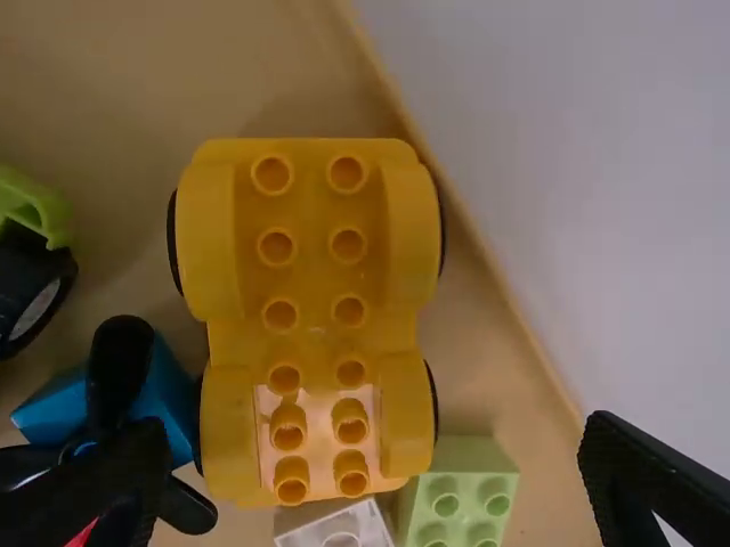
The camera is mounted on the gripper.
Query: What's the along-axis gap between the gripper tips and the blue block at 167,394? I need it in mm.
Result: 17
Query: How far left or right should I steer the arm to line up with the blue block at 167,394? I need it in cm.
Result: left: 5.3
